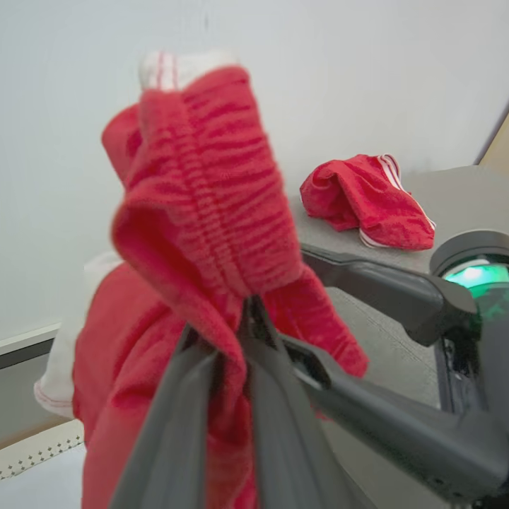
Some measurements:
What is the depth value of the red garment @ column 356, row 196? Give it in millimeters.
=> 519 mm.
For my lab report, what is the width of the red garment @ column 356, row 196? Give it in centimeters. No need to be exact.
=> 17 cm.
